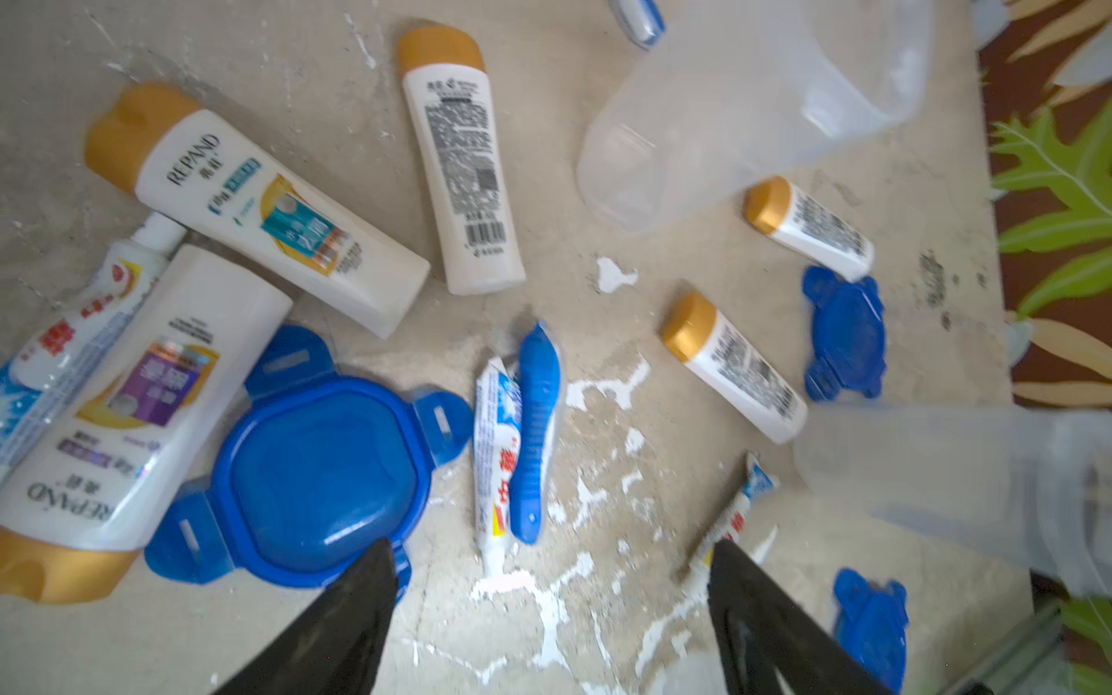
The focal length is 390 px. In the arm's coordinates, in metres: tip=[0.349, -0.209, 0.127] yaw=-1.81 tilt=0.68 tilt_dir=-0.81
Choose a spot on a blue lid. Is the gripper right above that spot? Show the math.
Blue lid: at (318, 475)
Spot straight below the gripper: (462, 468)
Gap right in the image: about -0.064 m
Gap up in the image: about 0.003 m
Image right, in the arm's axes = (cos(yaw), sin(yaw)) = (cos(-1.81), sin(-1.81)) = (-0.237, -0.972)
Image up, in the arm's axes = (-sin(yaw), cos(yaw)) = (0.972, -0.237)
Move = gap right * image right + gap up * image up = -0.064 * (-0.237, -0.972) + 0.003 * (0.972, -0.237) = (0.018, 0.061) m
Target = tip + move = (0.349, -0.209) + (0.018, 0.061) = (0.367, -0.148) m
Distance to move = sqrt(0.018^2 + 0.061^2) = 0.064 m
Lined up (within 0.02 m)? 0.064 >= 0.02, so no
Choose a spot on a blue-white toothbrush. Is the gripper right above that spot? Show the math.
Blue-white toothbrush: at (536, 432)
Spot straight below the gripper: (462, 468)
Gap right in the image: about 0.035 m
Gap up in the image: about 0.017 m
Image right, in the arm's axes = (cos(yaw), sin(yaw)) = (cos(-1.81), sin(-1.81)) = (-0.237, -0.972)
Image up, in the arm's axes = (-sin(yaw), cos(yaw)) = (0.972, -0.237)
Move = gap right * image right + gap up * image up = 0.035 * (-0.237, -0.972) + 0.017 * (0.972, -0.237) = (0.008, -0.038) m
Target = tip + move = (0.349, -0.209) + (0.008, -0.038) = (0.357, -0.247) m
Distance to move = sqrt(0.008^2 + (-0.038)^2) = 0.039 m
Lined up (within 0.02 m)? 0.039 >= 0.02, so no
